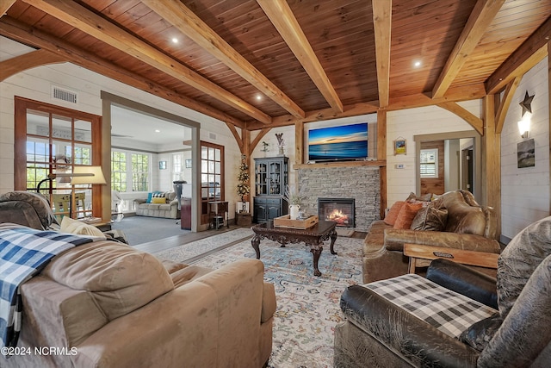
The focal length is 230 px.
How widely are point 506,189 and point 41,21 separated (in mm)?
6890

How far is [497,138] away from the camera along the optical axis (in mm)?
4152

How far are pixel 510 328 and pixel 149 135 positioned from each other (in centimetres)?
897

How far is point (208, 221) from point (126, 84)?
10.3ft

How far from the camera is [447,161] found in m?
6.87

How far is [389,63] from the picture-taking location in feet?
10.6

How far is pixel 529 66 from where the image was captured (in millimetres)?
3225

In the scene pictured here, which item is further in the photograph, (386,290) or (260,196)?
(260,196)

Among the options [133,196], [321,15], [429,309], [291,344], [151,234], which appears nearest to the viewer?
[429,309]

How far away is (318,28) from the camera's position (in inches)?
105

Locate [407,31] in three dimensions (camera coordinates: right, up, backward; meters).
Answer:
(1.56, 1.79, -2.73)

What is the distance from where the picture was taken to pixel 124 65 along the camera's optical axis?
11.5ft

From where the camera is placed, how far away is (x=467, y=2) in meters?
2.25

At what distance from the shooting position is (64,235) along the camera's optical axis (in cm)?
93

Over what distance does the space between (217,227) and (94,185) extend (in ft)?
8.41

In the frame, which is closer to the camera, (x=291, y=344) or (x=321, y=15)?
(x=291, y=344)

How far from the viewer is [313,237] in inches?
106

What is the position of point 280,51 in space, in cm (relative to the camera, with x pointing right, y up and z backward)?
(6, 179, -313)

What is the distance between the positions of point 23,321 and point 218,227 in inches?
186

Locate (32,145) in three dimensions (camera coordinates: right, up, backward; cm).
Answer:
(-297, 47, -283)

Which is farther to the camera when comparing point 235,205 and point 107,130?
point 235,205

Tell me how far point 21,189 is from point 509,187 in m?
6.96

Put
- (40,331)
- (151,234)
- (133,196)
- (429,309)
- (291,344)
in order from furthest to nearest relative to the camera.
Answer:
(133,196)
(151,234)
(291,344)
(429,309)
(40,331)
